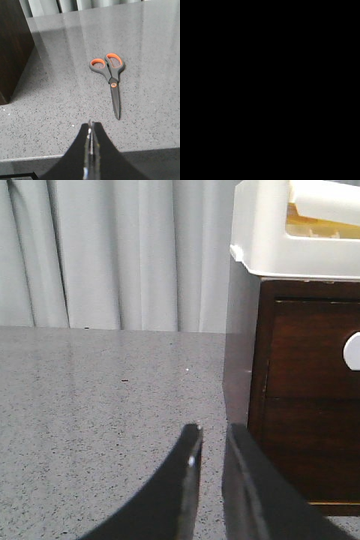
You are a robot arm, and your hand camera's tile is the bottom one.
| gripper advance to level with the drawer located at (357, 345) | 0.156m. |
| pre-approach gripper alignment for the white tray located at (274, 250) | Right: 0.045m, then up: 0.043m. |
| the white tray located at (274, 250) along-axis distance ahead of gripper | 0.168m. |
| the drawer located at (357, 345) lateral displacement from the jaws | Right: 0.108m. |
